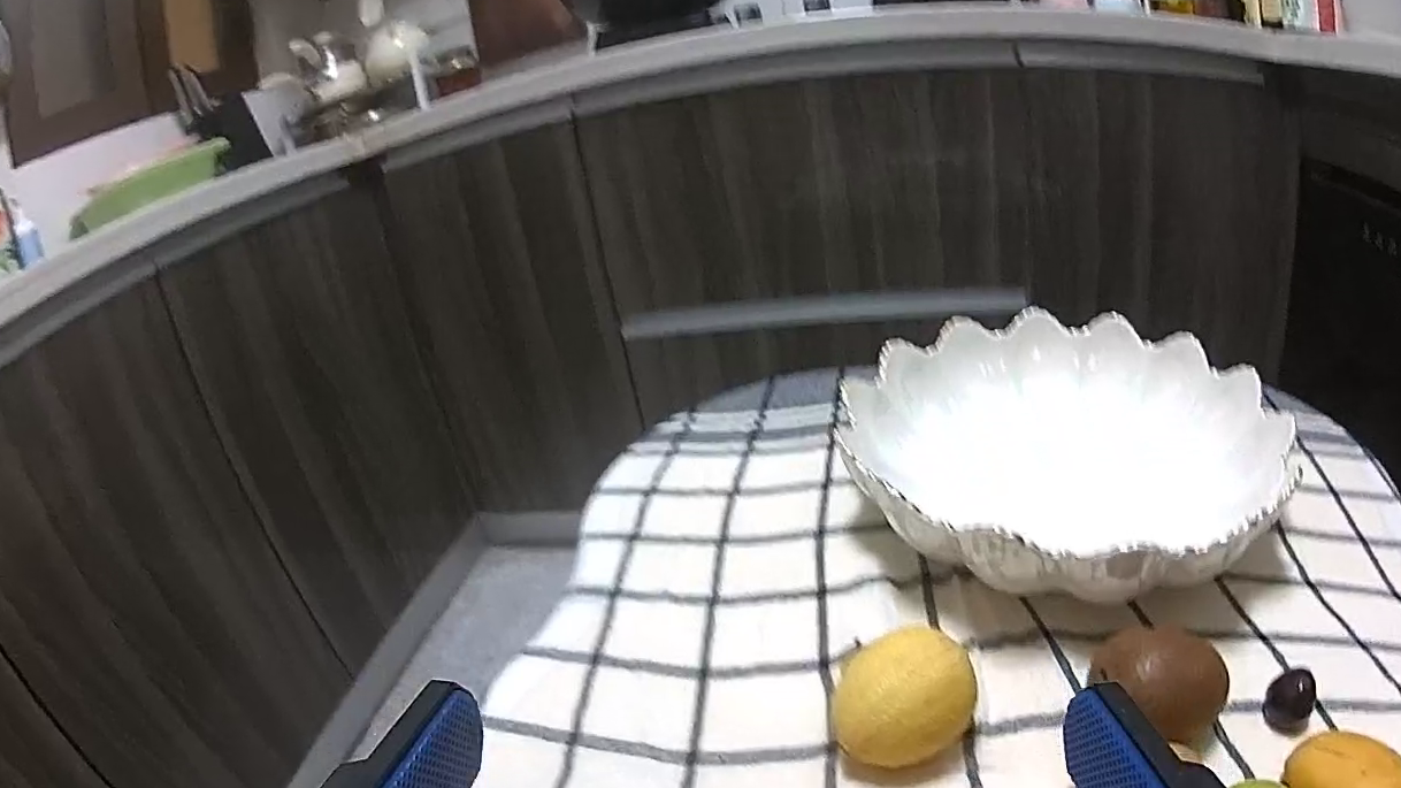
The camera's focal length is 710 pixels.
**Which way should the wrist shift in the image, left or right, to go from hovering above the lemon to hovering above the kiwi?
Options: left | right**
right

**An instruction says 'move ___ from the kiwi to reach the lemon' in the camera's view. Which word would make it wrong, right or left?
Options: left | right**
right

